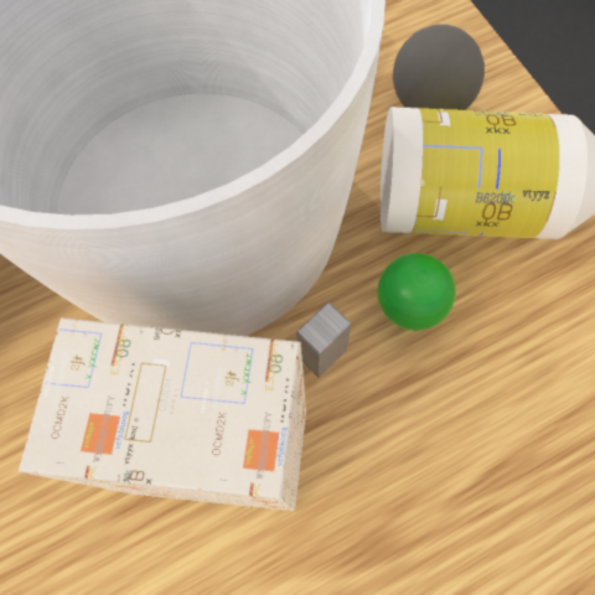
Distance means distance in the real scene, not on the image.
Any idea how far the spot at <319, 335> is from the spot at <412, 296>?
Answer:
5.5 centimetres.
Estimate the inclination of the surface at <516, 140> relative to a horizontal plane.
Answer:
2 deg.
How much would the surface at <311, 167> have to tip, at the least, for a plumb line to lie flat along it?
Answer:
1 deg.
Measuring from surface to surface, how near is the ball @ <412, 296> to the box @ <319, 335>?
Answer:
2.5 centimetres.
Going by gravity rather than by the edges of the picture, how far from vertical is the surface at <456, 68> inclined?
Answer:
53 deg.
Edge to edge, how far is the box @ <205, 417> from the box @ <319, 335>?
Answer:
1.9 centimetres.
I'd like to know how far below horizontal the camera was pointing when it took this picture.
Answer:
69 deg.
